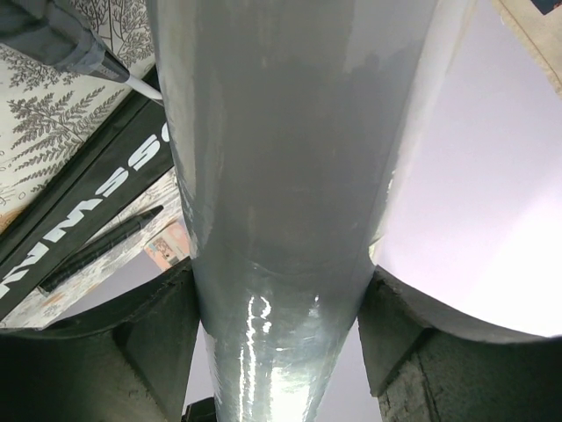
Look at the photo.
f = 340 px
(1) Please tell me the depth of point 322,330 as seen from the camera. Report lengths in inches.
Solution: It's 4.2 in away.
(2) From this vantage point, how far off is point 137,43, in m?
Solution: It's about 0.194 m away.
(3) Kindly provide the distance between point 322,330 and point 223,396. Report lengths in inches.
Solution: They're about 2.8 in apart.
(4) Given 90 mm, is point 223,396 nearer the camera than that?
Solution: no
